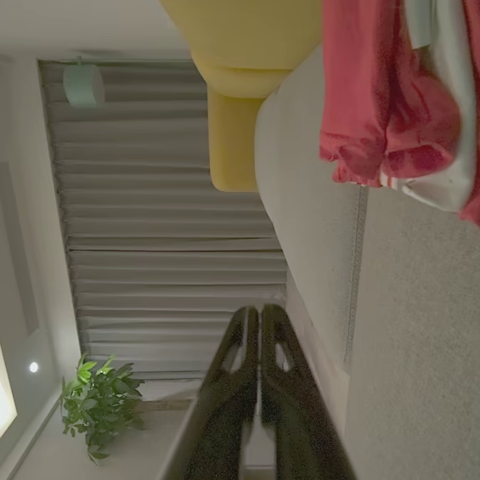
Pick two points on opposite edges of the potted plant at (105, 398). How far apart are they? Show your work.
Physical span ~ 71.3 cm
Endpoints: (64, 432), (132, 378)
Apparent span = sqrt((132 - 64)**2 + (432 - 378)**2) = 87 px
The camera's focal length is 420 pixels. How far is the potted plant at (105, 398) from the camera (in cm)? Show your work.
Distance = focal length * physical span / apparent span = 420 * 71.3 / 87 = 344.2 cm
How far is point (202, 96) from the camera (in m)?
3.46
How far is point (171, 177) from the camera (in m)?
3.66
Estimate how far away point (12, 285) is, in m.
3.46
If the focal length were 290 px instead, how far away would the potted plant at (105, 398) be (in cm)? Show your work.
Distance = focal length * physical span / apparent span = 290 * 71.3 / 87 = 237.7 cm
